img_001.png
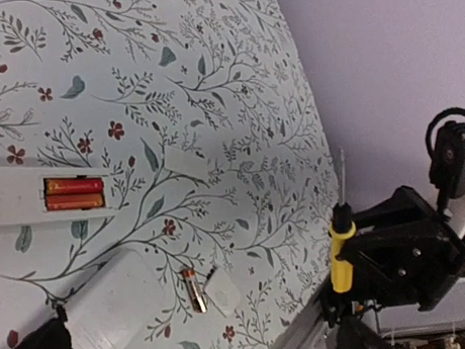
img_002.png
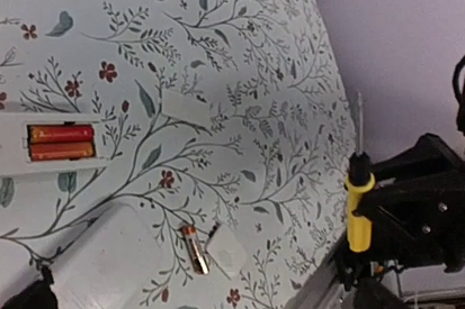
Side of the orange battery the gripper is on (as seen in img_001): right
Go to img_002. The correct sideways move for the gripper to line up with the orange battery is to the left.
